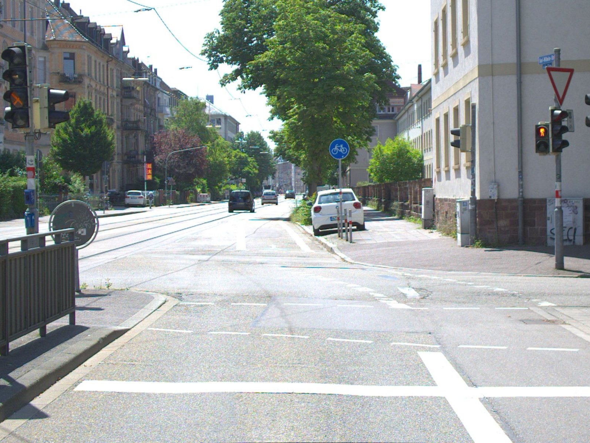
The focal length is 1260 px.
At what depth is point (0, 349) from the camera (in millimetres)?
10089

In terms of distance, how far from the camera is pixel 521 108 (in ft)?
93.4

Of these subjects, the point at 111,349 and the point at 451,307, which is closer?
the point at 111,349

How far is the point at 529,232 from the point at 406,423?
20.5 meters

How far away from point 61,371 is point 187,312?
5.95 metres

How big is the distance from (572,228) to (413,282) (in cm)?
783

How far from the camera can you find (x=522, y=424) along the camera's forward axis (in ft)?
27.8

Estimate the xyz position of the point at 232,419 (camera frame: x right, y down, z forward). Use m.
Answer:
(-0.42, 1.31, 8.45)

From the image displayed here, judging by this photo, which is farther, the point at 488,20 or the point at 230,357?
the point at 488,20

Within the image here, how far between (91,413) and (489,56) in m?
21.4

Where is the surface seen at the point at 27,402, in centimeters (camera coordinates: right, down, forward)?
(-184, 124, 873)

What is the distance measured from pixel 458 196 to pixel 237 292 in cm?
1868

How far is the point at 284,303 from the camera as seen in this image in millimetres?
17182

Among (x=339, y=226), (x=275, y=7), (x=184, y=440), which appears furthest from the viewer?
(x=275, y=7)

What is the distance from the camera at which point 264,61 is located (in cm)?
6739

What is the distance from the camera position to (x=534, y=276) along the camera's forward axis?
23.3m

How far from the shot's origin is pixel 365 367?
1127cm

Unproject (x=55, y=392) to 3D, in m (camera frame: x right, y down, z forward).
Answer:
(-1.80, 1.28, 9.55)

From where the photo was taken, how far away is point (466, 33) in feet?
111

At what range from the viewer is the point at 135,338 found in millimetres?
13252

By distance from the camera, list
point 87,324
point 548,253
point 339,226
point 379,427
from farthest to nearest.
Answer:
1. point 339,226
2. point 548,253
3. point 87,324
4. point 379,427

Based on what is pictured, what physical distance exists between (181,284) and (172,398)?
10.4 m

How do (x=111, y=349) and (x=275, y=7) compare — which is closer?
(x=111, y=349)
